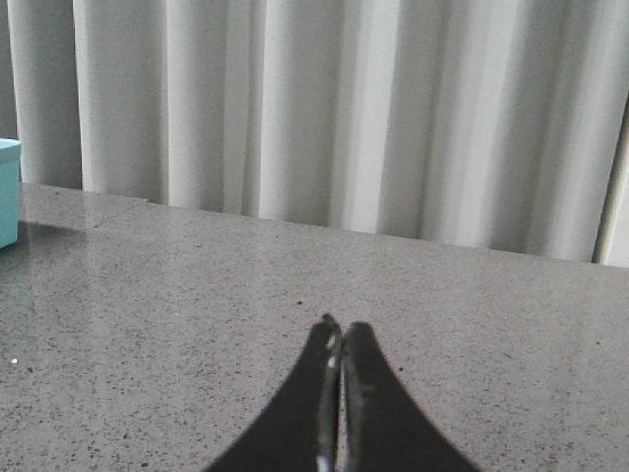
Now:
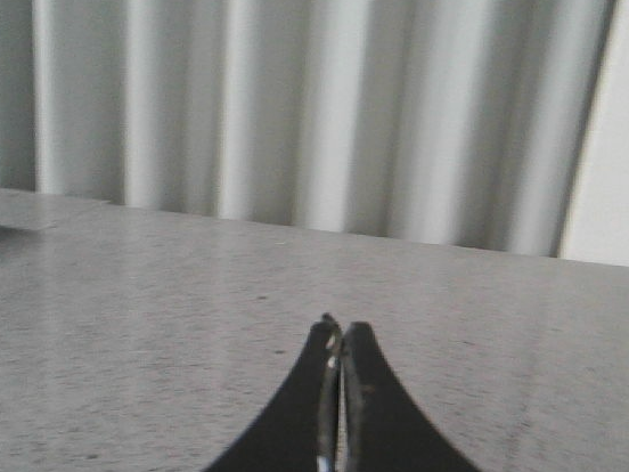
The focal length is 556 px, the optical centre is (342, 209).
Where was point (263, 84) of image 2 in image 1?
[300, 86]
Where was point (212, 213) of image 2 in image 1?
[249, 213]
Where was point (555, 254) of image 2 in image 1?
[595, 260]
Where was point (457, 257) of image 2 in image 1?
[493, 261]
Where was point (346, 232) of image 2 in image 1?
[382, 233]
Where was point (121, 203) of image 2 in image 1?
[161, 202]
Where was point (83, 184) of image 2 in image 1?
[124, 182]
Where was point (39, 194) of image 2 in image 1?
[82, 192]
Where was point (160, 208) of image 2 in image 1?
[198, 207]
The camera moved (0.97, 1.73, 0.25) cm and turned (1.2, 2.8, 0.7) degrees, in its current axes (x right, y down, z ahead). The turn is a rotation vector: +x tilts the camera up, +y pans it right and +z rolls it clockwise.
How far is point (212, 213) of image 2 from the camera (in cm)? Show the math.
Match in image 1: (249, 213)
Lens distortion: small
Corrected for the turn = (249, 213) rotated by (-1.2, -2.8, -0.7) degrees = (221, 226)
Shift in y = 226 − 213 = 13 px
Pixels from centre = 226 − 209 = 17 px
Depth = (focal length × move down − pixels from centre × move ahead) / shift = (556 × 1.73 − 17 × 0.25) / 13 = (961.88 − 4.25) / 13 = 957.63 / 13 = 73.7 cm
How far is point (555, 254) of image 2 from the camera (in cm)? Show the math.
Match in image 1: (595, 260)
Lens distortion: small
Corrected for the turn = (595, 260) rotated by (-1.2, -2.8, -0.7) degrees = (564, 268)
Shift in y = 268 − 254 = 14 px
Pixels from centre = 268 − 209 = 59 px
Depth = (focal length × move down − pixels from centre × move ahead) / shift = (556 × 1.73 − 59 × 0.25) / 14 = (961.88 − 14.75) / 14 = 947.13 / 14 = 67.7 cm
